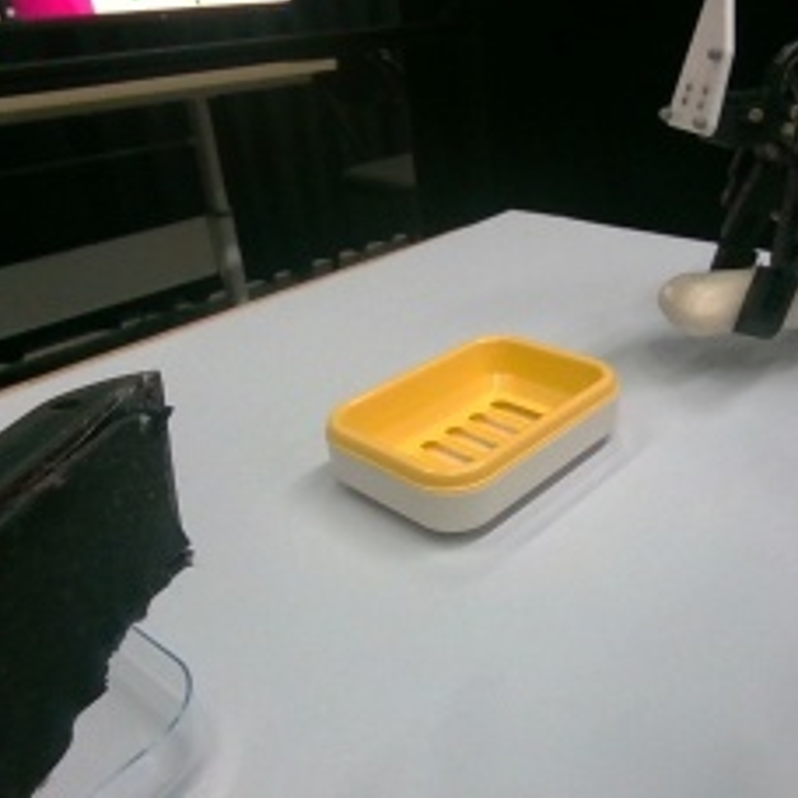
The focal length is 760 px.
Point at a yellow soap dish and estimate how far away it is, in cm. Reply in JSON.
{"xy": [453, 439], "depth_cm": 37.5}
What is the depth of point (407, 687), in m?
0.25
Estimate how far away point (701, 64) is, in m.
0.37
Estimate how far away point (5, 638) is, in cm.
6.5
